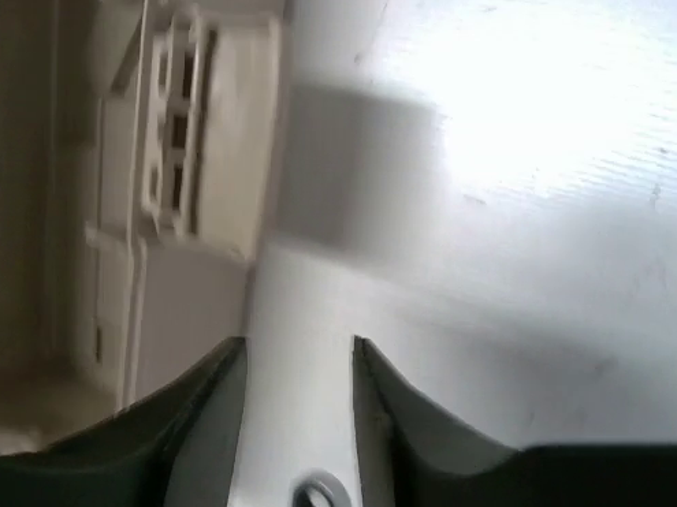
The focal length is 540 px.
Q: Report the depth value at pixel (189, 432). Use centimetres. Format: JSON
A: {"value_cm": 8.4}
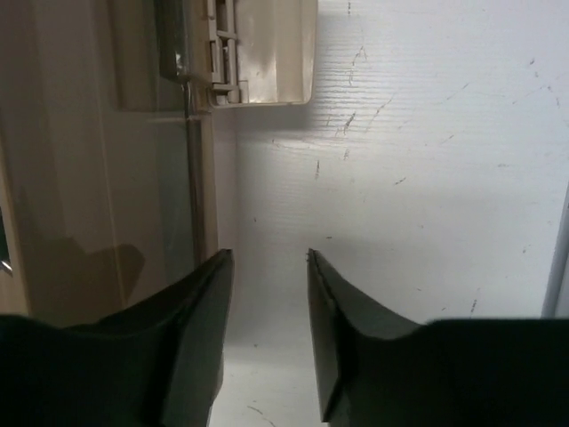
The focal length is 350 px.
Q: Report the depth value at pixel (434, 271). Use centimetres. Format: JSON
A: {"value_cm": 28.2}
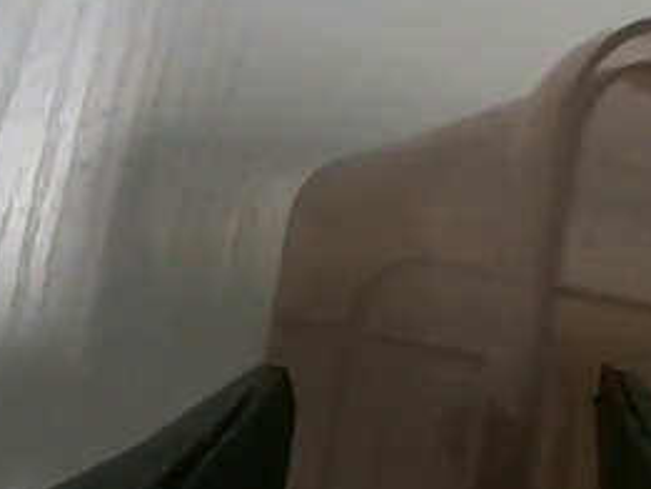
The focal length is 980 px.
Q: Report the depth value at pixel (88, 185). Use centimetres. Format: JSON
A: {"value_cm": 19.9}
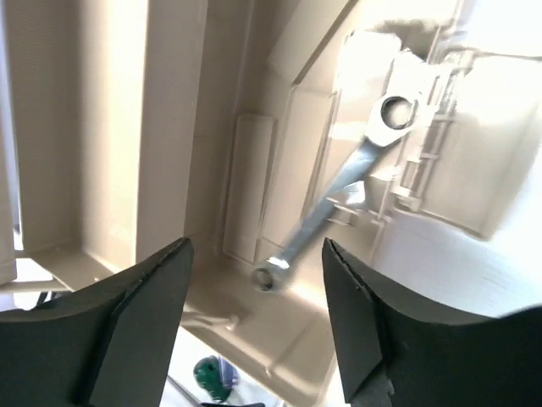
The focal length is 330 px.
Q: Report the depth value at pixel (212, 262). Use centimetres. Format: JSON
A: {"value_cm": 38.9}
